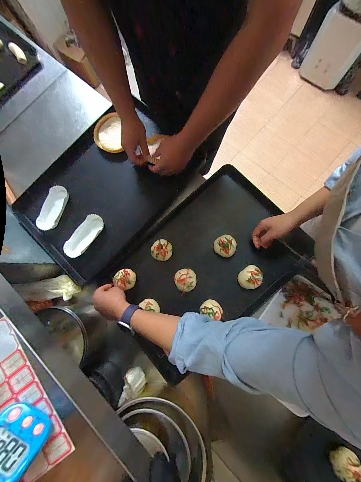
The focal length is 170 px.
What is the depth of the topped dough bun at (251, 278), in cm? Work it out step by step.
Edges: (237, 277), (263, 277)
Actual span ≈ 7.9 cm
Span in pixels = 263 - 237 = 26 px
Depth = focal length × actual span / span in pixels = 170 × 7.9 / 26 = 51.7 cm
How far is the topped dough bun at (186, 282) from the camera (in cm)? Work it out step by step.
Edges: (184, 268), (184, 293)
Actual span ≈ 7.6 cm
Span in pixels = 293 - 268 = 25 px
Depth = focal length × actual span / span in pixels = 170 × 7.6 / 25 = 51.7 cm
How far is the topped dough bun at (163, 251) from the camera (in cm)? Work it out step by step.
Edges: (161, 238), (161, 261)
Actual span ≈ 7.3 cm
Span in pixels = 261 - 238 = 23 px
Depth = focal length × actual span / span in pixels = 170 × 7.3 / 23 = 54.0 cm
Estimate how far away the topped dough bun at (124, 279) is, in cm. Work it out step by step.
Edges: (112, 279), (136, 279)
Actual span ≈ 7.6 cm
Span in pixels = 136 - 112 = 24 px
Depth = focal length × actual span / span in pixels = 170 × 7.6 / 24 = 53.8 cm
